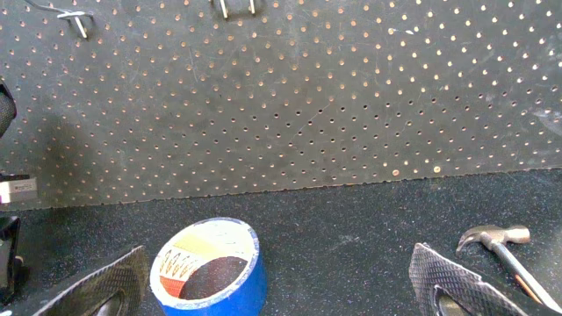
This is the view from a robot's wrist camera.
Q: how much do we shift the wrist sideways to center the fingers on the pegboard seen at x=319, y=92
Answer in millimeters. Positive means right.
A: 40
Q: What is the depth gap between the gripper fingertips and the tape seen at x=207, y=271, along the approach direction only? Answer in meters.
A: 0.120
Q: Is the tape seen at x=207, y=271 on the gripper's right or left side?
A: left
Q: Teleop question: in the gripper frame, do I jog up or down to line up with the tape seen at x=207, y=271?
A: down
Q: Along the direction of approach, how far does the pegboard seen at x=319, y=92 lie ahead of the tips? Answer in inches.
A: 10.0
